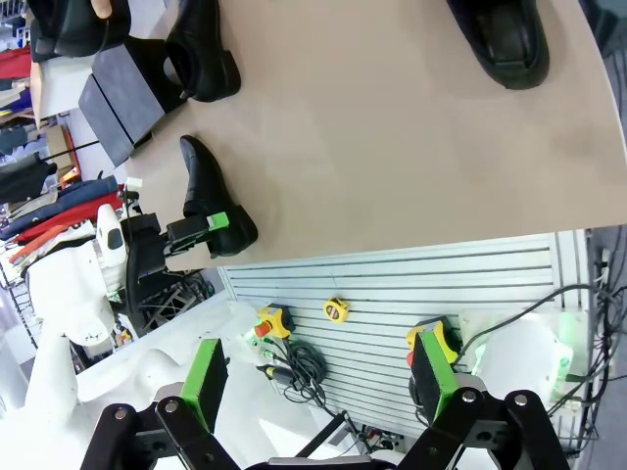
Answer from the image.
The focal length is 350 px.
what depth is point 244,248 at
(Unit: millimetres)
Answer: 683
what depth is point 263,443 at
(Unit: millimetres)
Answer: 1163
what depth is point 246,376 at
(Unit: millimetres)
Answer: 1190
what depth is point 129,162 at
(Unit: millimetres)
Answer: 1009
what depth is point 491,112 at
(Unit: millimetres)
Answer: 332
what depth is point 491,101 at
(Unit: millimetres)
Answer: 326
